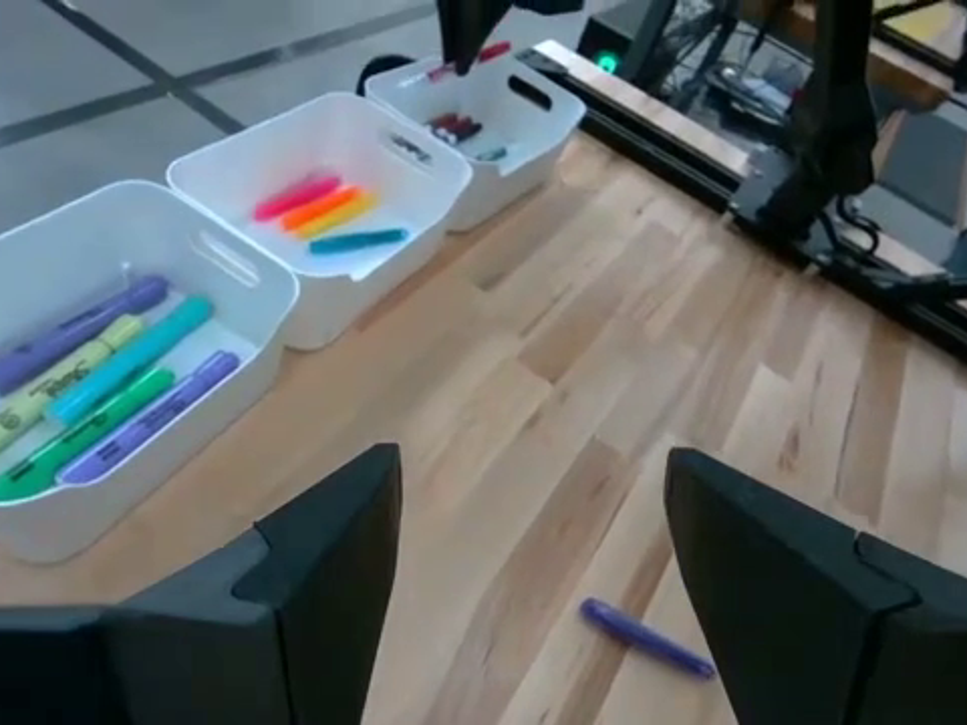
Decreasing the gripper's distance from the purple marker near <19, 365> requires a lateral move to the left.
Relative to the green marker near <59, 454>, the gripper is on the right.
